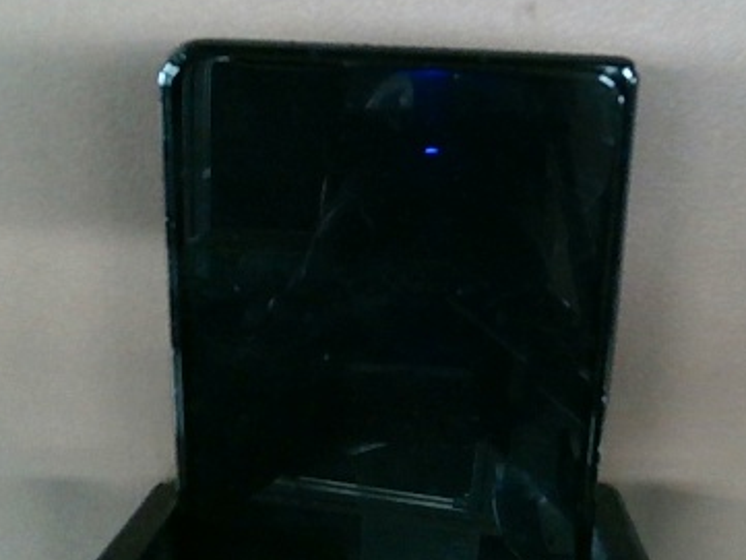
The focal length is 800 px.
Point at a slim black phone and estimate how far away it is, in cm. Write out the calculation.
Location: (395, 220)
Opposite edges: (176, 370), (606, 370)
Span in pixels = 606 - 176 = 430 px
Real span ~ 6.7 cm
Distance = focal length * real span / span in pixels = 800 * 6.7 / 430 = 12.5 cm
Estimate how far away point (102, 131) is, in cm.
12.8
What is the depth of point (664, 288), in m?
0.134
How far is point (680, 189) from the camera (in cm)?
12.9
